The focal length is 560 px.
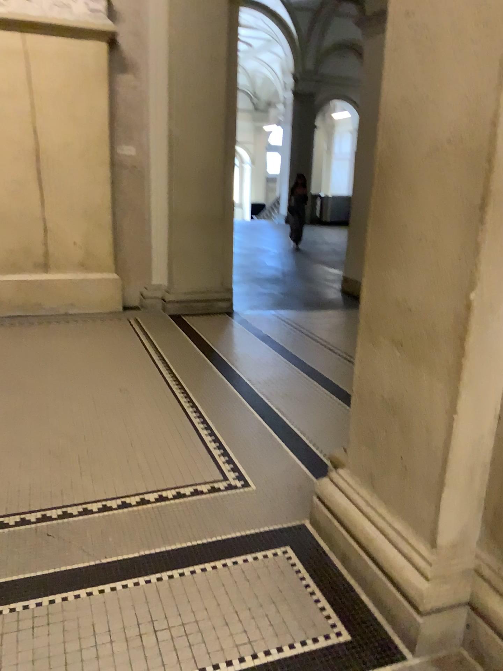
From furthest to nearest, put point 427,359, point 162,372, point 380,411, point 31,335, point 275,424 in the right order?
point 31,335 > point 162,372 > point 275,424 > point 380,411 > point 427,359

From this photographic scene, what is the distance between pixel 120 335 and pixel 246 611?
3311 mm

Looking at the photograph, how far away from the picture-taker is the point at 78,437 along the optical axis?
9.74 feet

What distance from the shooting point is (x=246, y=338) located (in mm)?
4906

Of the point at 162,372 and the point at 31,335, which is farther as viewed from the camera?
the point at 31,335

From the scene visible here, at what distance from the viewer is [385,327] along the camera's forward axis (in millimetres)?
1882

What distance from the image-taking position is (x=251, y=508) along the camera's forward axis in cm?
240

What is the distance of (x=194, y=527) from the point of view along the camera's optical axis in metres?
2.26

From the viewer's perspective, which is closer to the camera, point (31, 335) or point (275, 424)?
point (275, 424)

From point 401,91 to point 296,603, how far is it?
1675mm

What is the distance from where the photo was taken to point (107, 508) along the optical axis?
7.76 feet

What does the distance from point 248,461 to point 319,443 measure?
0.42 metres

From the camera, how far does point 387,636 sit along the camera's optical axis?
1.74 meters

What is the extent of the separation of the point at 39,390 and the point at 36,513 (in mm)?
1420

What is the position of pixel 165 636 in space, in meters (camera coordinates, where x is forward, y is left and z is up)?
(1.71, 0.27, -0.93)

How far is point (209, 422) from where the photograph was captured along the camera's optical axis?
3225 mm

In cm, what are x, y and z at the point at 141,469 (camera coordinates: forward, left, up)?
(269, 53, -65)

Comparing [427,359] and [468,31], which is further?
[427,359]

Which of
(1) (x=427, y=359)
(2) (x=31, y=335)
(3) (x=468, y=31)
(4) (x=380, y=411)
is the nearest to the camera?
(3) (x=468, y=31)

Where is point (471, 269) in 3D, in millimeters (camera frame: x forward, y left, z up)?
(1510, -592, 172)

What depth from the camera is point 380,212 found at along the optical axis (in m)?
1.84

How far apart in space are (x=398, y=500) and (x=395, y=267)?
0.77 metres

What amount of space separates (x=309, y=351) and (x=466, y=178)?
3085 millimetres
